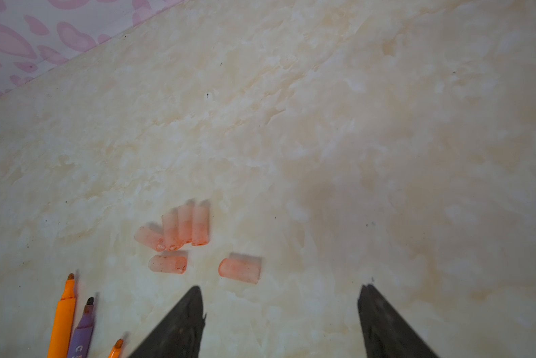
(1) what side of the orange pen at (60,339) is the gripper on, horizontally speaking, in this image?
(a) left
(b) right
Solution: (b)
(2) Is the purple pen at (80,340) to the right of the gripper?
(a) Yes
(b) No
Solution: (b)
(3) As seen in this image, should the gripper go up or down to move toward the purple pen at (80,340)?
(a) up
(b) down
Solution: (b)
